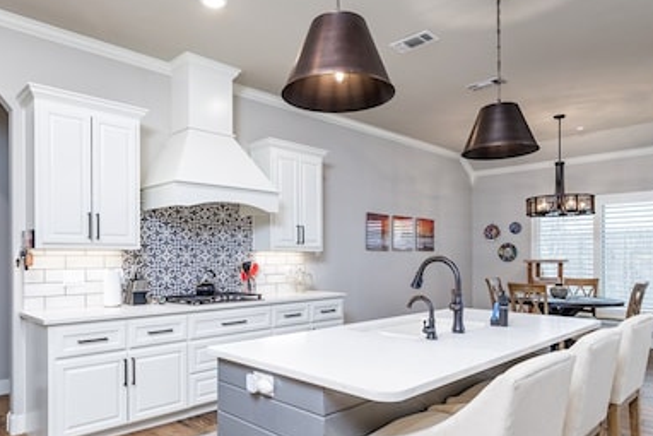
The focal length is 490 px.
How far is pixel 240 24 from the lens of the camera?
3735 mm

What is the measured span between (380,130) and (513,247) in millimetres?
3161

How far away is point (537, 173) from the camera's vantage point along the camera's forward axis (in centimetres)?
792

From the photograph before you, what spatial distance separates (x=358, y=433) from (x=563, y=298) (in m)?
4.77

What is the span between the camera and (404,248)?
6.84 meters

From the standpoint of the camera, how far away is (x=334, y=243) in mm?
5780

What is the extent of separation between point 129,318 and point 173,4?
2.18 m

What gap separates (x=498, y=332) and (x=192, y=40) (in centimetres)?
312

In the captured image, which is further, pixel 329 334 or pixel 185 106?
pixel 185 106

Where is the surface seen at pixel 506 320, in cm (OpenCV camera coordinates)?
(100, 58, 277)

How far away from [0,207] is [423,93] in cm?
432

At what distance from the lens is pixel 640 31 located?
159 inches

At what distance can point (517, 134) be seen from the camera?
2.89m

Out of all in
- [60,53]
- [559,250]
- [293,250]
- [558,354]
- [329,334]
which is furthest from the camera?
[559,250]

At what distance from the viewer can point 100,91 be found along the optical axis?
3926 mm

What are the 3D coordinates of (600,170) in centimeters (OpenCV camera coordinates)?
(392, -65, 739)

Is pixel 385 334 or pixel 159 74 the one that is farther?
pixel 159 74

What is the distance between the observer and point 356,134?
20.6 feet

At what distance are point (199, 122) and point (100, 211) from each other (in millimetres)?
1172

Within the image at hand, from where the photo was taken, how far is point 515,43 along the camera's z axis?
13.7 ft

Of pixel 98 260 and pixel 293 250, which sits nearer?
pixel 98 260

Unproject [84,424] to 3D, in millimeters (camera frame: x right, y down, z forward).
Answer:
(-1587, 1357, 3009)

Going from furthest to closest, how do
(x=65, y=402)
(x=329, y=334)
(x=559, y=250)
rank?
1. (x=559, y=250)
2. (x=65, y=402)
3. (x=329, y=334)
